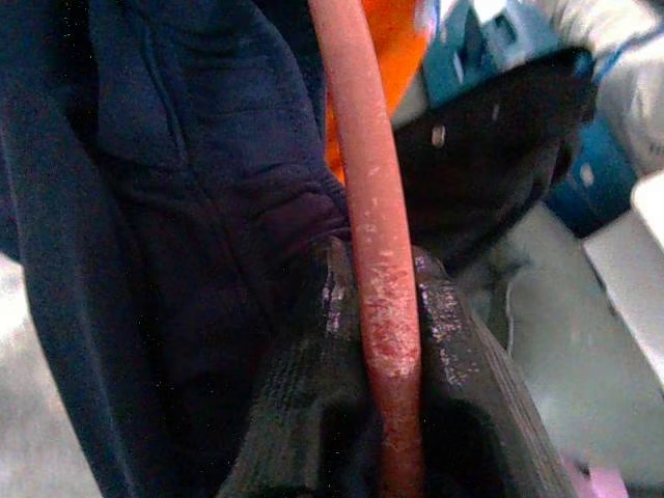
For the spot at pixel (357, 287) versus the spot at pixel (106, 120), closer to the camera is the spot at pixel (357, 287).
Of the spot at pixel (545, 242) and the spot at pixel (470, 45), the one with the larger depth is the spot at pixel (470, 45).
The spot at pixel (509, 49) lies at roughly 73.3 cm from the camera.
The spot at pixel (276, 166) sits 12.0 cm from the camera.
